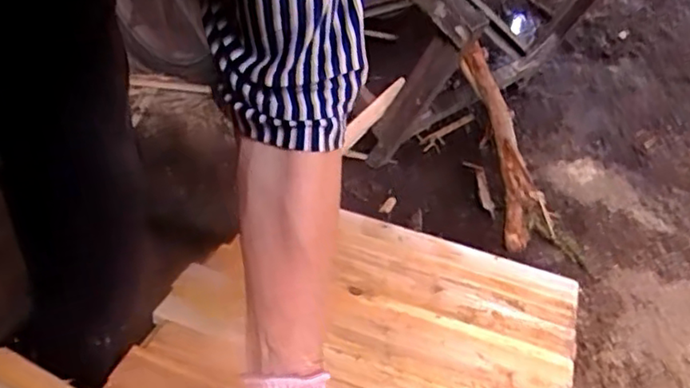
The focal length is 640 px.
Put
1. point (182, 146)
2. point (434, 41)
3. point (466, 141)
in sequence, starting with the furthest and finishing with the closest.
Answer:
point (466, 141), point (182, 146), point (434, 41)

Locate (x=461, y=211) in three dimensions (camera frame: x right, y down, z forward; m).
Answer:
(0.251, 0.037, 1.371)

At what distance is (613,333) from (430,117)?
2.132 feet

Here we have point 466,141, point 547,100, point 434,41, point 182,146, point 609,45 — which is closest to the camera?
point 434,41

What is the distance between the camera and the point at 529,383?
0.770 meters

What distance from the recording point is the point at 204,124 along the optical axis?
5.105 feet

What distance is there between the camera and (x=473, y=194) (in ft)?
4.632

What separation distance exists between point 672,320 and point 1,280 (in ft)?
3.790

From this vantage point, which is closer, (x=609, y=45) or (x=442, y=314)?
(x=442, y=314)

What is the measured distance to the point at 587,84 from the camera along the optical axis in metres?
1.948

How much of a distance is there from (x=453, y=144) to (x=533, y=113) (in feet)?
1.080

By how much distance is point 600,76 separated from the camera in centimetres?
208.2

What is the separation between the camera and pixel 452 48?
1201 millimetres

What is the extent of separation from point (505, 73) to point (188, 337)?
4.386ft

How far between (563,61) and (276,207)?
194.2 cm

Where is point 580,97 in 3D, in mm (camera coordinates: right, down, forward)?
(691, -284, 1868)

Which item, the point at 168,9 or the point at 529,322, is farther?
the point at 168,9

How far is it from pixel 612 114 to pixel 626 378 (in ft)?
3.306

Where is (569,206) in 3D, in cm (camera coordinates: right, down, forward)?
(49.8, 2.8, 141.8)

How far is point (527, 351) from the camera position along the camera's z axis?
2.655 ft

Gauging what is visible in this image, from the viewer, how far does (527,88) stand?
186.7 cm

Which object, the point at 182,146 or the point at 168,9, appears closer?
the point at 182,146

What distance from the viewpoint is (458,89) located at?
167.6cm
